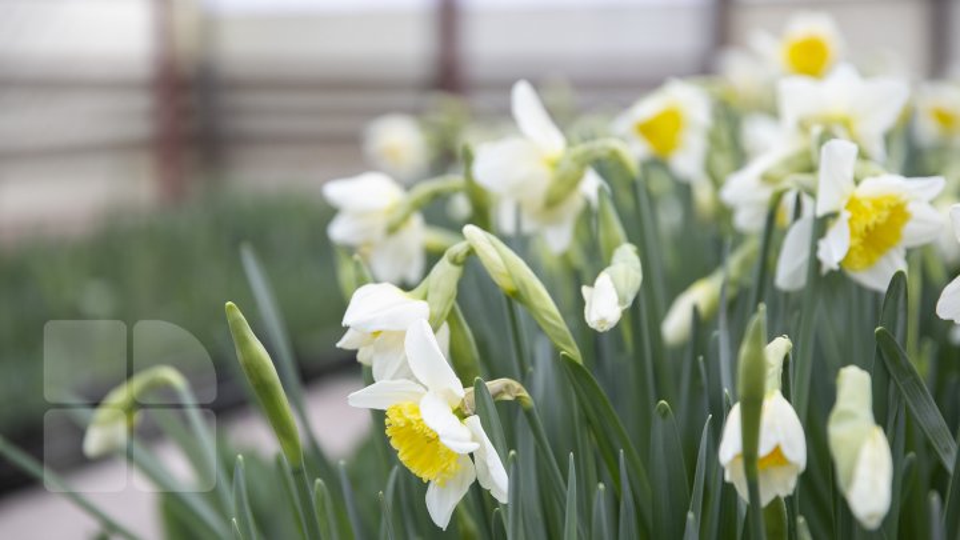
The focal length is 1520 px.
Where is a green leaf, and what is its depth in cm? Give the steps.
Location: (918, 399)
Edge pixels: (879, 328), (952, 472)
Size in the image = √((952 - 879)² + (472 - 328)²) = 161 px
Real size ≈ 6.6 cm
Distance = focal length × real size / size in the image = 1520 × 6.6 / 161 = 62.3 cm
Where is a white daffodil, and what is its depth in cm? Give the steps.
Location: (436, 427)
Edge pixels: (407, 331), (466, 494)
Size in the image = √((466 - 407)² + (494 - 331)²) = 173 px
Real size ≈ 6.8 cm
Distance = focal length × real size / size in the image = 1520 × 6.8 / 173 = 59.7 cm
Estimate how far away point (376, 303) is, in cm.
63.2
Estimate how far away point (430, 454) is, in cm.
60.5
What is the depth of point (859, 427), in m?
0.527
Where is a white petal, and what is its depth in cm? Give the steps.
Location: (872, 482)
Edge pixels: (867, 528), (878, 428)
Size in the image = √((878 - 867)² + (528 - 428)²) = 101 px
Real size ≈ 3.4 cm
Distance = focal length × real size / size in the image = 1520 × 3.4 / 101 = 51.2 cm
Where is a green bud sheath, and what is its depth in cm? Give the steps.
Location: (266, 384)
Edge pixels: (228, 302), (299, 466)
Size in the image = √((299 - 228)² + (466 - 302)²) = 179 px
Real size ≈ 7.2 cm
Distance = focal length × real size / size in the image = 1520 × 7.2 / 179 = 61.1 cm
